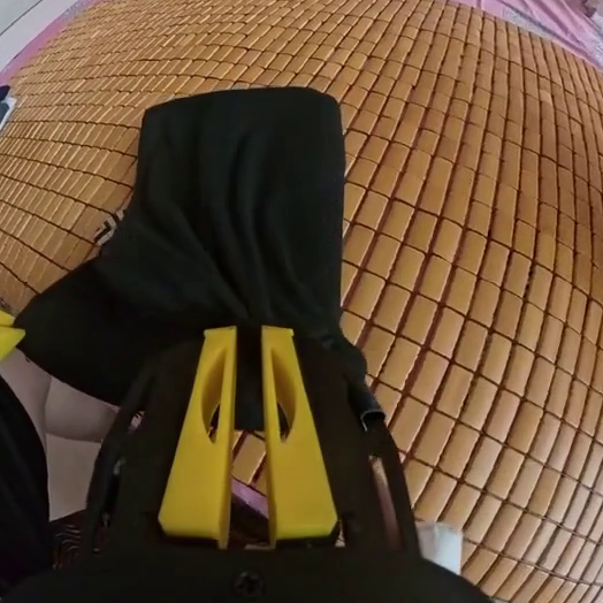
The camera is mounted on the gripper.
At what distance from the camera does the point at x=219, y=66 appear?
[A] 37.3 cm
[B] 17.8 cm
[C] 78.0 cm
[A] 37.3 cm

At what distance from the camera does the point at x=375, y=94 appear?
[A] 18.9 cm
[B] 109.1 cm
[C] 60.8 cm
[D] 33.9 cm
[D] 33.9 cm

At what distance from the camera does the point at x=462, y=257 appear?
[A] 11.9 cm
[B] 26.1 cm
[B] 26.1 cm

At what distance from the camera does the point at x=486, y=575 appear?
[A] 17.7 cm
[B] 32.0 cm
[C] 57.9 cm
[A] 17.7 cm

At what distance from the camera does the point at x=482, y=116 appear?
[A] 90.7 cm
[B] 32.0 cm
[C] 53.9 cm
[B] 32.0 cm

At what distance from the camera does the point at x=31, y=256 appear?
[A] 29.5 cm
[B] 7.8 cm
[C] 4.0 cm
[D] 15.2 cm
[A] 29.5 cm

